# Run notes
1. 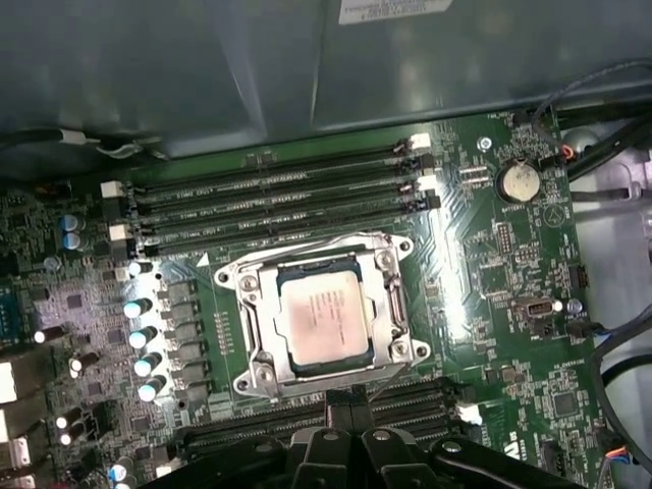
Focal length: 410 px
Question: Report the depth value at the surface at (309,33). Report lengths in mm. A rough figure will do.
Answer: 111 millimetres

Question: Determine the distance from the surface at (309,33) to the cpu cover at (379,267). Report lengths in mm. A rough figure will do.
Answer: 121 millimetres

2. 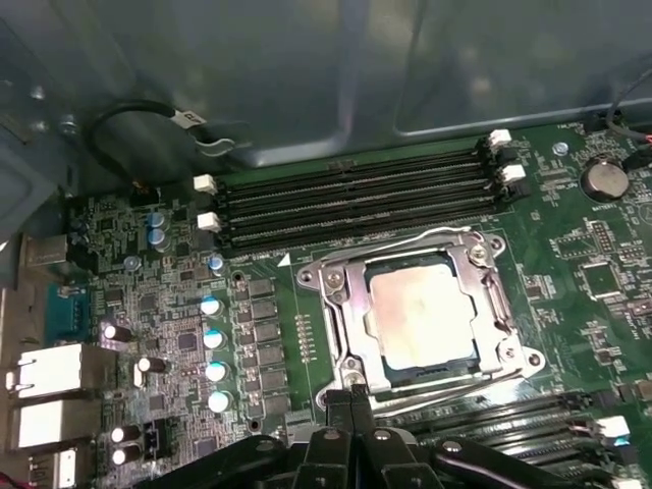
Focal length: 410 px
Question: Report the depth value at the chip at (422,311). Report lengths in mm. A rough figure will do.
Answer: 179 millimetres

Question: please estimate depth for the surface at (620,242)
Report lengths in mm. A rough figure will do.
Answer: 199 millimetres

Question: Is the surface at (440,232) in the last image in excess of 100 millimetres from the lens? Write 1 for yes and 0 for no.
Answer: 1

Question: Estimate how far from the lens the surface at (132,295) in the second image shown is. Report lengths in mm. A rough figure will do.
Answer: 189 millimetres

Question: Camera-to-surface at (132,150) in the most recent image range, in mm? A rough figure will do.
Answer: 180 millimetres

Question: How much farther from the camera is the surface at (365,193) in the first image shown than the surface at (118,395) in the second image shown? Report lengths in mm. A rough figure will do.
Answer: 32 millimetres

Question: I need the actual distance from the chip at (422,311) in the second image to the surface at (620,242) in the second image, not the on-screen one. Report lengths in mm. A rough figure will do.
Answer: 110 millimetres

